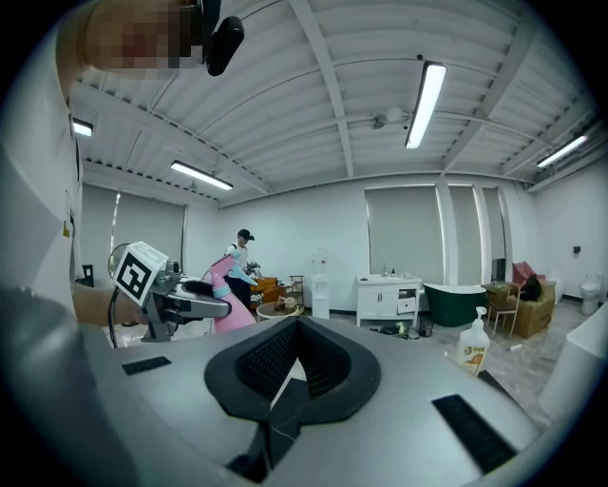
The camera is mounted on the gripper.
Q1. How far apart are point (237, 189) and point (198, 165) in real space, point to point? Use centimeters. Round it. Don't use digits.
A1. one hundred nineteen centimetres

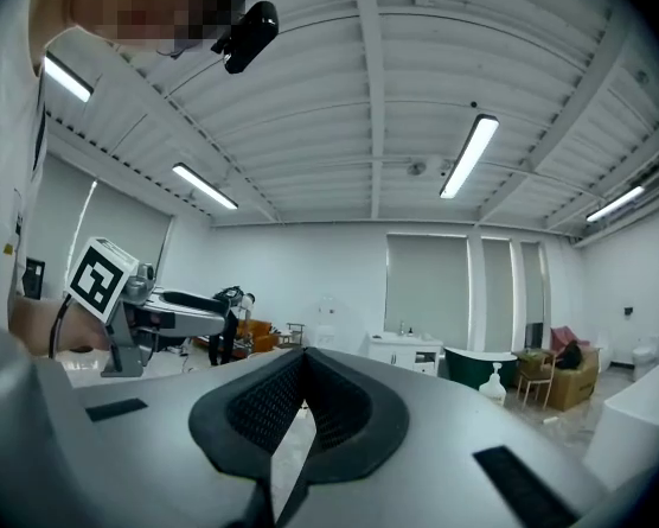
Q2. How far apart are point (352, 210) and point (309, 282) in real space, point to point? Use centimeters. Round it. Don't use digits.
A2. one hundred forty-four centimetres

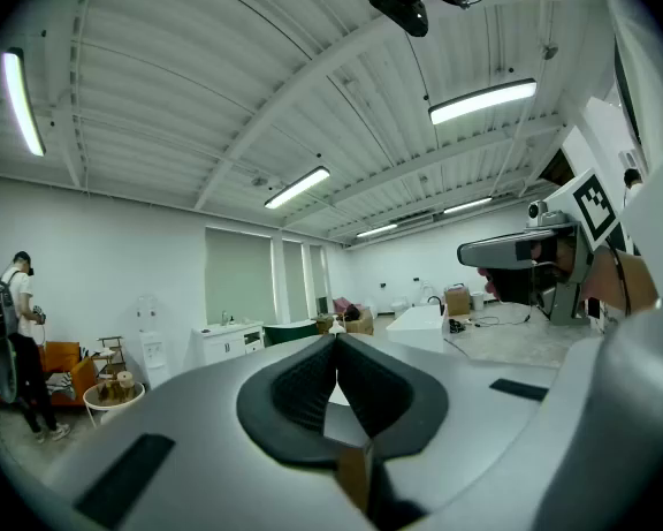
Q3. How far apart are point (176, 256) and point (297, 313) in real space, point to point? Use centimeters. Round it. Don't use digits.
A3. two hundred seventy-six centimetres

